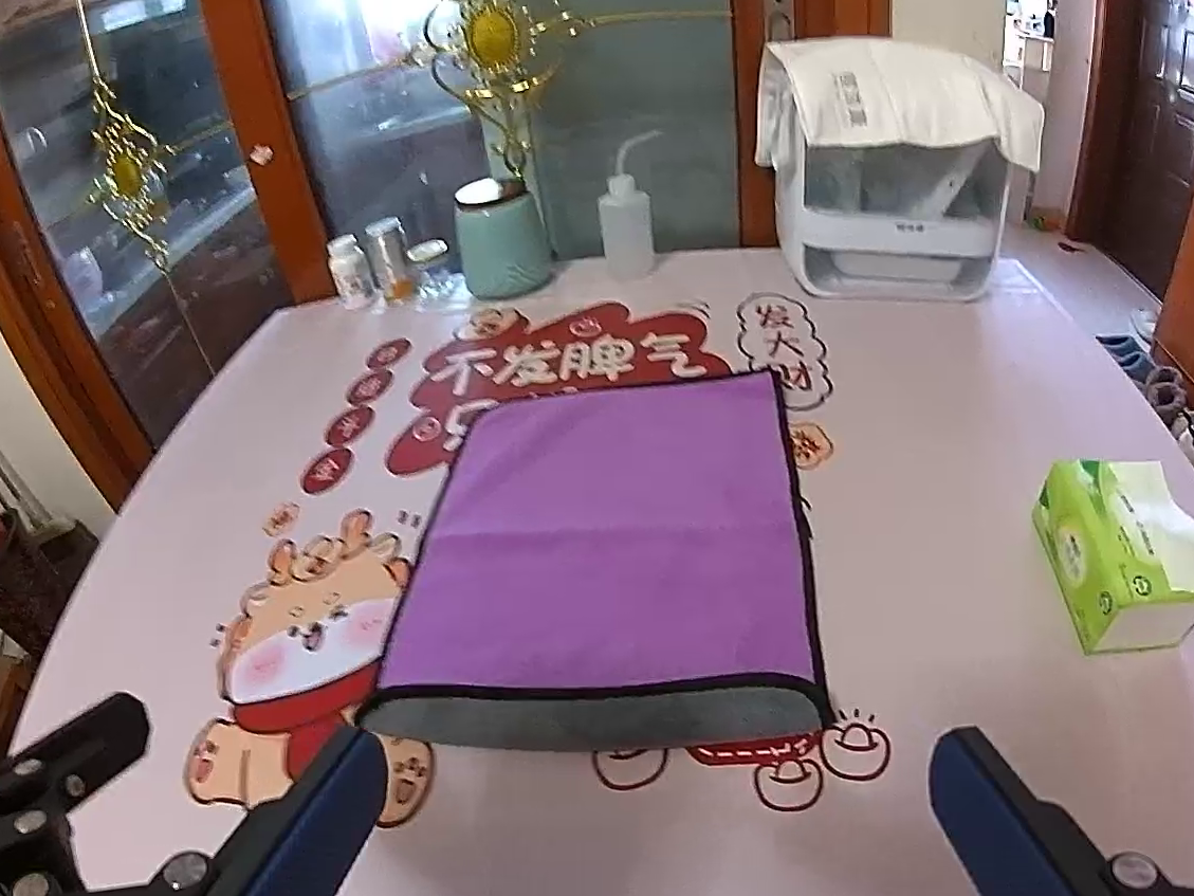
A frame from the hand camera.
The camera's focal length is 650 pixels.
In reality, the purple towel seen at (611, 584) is 11.7 inches wide.
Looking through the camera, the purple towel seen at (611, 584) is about 17.5 inches away.
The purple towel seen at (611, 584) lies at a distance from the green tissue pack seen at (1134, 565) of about 14.1 inches.
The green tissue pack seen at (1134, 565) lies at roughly 13.3 inches from the camera.
